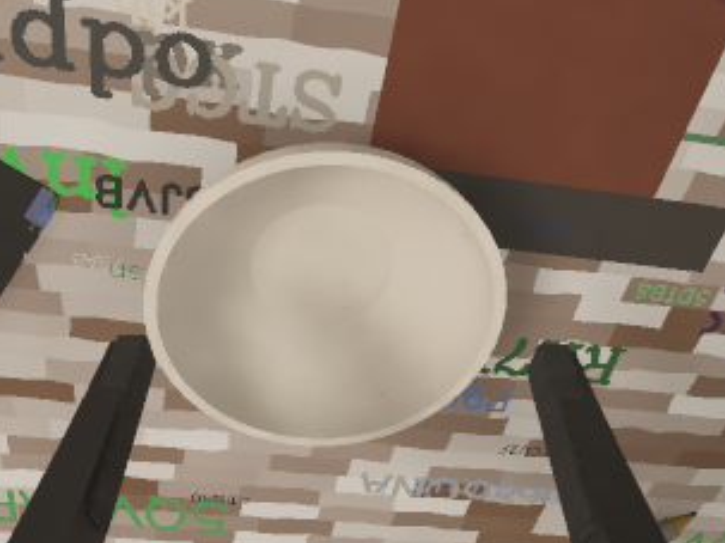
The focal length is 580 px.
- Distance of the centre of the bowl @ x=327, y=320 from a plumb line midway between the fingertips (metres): 0.009 metres
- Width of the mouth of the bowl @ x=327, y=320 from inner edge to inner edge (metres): 0.084 metres
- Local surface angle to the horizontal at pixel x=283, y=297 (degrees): 0°
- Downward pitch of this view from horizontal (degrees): 56°
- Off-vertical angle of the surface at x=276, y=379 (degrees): 47°
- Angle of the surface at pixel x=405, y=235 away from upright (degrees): 65°
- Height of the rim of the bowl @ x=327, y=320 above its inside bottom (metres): 0.024 metres
